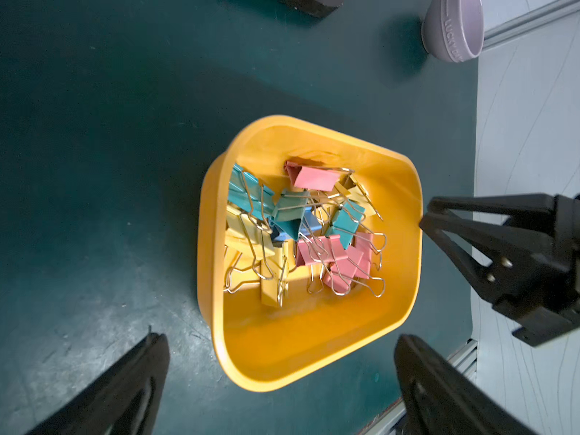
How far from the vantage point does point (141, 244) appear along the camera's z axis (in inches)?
6.30

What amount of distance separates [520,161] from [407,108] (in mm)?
382

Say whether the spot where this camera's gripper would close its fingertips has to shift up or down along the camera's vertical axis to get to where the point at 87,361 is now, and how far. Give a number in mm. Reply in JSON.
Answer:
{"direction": "down", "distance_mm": 34}

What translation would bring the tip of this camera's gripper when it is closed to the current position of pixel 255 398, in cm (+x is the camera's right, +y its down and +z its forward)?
(-2.9, 10.6, 12.7)

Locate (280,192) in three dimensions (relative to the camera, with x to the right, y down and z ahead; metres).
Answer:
(-0.009, -0.021, 0.218)

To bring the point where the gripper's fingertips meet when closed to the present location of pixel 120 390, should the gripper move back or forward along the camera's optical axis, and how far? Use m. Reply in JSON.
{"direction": "back", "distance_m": 0.027}

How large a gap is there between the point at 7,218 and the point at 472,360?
0.821 meters

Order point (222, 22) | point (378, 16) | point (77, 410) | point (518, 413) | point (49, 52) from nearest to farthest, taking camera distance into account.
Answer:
point (77, 410) < point (49, 52) < point (222, 22) < point (378, 16) < point (518, 413)

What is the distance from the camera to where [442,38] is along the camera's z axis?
35.6 cm

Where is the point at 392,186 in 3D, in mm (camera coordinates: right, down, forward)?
(114, -33, 274)

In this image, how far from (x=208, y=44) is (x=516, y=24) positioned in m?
0.721

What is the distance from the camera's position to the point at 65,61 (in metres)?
0.131

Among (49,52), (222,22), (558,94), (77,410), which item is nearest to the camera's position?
(77,410)

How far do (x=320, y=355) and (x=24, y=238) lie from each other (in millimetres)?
188

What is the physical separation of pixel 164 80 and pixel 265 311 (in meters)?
0.186

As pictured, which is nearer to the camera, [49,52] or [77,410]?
[77,410]

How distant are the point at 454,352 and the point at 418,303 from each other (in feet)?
0.739

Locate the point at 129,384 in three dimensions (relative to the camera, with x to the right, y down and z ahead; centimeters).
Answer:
(-4.9, 4.7, 7.3)

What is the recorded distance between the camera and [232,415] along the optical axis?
0.211 meters

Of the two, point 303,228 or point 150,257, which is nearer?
point 150,257

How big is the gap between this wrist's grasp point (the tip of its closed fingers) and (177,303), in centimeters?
11.3

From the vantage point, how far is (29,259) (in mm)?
127

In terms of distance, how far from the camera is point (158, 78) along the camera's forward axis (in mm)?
161

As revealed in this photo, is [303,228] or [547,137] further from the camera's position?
[547,137]

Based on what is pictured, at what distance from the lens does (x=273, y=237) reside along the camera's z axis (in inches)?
7.97

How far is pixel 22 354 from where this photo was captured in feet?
0.419

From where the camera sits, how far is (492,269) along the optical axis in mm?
185
